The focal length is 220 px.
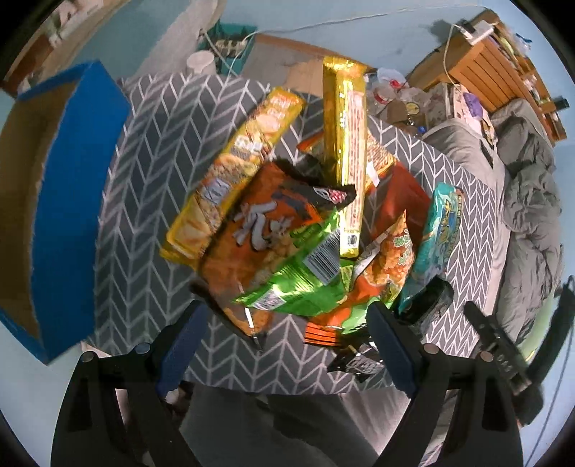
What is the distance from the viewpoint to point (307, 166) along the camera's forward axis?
0.240 m

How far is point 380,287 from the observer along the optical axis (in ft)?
0.656

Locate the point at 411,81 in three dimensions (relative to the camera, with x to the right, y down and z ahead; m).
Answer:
(0.754, -0.962, 0.896)

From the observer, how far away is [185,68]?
29.00 inches

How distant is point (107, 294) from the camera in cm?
19.7

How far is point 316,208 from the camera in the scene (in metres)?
0.163

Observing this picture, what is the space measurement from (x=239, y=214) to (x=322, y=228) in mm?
88

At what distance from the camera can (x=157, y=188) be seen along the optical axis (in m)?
0.211

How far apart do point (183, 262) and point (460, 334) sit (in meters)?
0.474

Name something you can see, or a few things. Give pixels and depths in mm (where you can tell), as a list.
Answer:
- long gold pack (345,144): 179 mm
- teal bag (438,230): 194 mm
- orange bag (259,234): 156 mm
- open blue cardboard box (65,216)
- grey herringbone cloth (144,201): 208 mm
- yellow cracker pack (234,172): 199 mm

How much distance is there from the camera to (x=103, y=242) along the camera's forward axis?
7.76 inches

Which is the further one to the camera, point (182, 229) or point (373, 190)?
point (373, 190)

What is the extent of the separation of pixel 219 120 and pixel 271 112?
65 mm

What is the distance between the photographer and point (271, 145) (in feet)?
0.676

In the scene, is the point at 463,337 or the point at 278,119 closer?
the point at 278,119

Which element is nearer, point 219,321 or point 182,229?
point 182,229

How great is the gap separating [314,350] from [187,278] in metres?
0.170

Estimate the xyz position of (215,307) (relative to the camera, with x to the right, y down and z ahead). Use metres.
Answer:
(-0.063, 0.059, 0.182)
